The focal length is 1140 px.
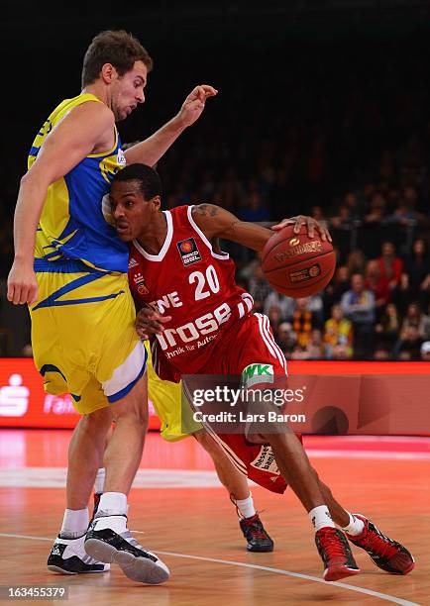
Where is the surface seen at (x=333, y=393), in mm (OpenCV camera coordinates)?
(1223, 937, 11828)

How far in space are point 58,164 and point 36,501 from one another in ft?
11.5

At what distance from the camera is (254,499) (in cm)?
770

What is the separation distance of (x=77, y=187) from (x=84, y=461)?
1.22 meters

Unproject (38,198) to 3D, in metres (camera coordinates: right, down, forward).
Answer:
(-0.69, -0.41, 4.46)

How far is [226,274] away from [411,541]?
1.75 m

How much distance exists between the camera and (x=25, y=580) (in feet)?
15.7

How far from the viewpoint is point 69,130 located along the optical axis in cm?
463

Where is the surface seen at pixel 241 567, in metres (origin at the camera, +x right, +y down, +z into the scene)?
(0.12, 1.20, 5.17)

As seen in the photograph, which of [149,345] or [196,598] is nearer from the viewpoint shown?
[196,598]

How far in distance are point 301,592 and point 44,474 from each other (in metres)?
4.77

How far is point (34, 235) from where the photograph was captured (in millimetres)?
4465

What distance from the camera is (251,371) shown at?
5.05 metres

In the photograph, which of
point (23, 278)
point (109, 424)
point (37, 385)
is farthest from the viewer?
point (37, 385)

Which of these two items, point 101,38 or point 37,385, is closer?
point 101,38

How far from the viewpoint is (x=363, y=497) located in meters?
7.74

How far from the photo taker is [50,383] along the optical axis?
5.07 meters

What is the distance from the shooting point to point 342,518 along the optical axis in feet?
16.4

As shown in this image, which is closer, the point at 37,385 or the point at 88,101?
the point at 88,101

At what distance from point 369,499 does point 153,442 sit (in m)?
4.68

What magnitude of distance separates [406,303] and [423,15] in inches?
314

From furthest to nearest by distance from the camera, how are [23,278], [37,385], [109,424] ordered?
1. [37,385]
2. [109,424]
3. [23,278]

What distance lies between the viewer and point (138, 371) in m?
4.88
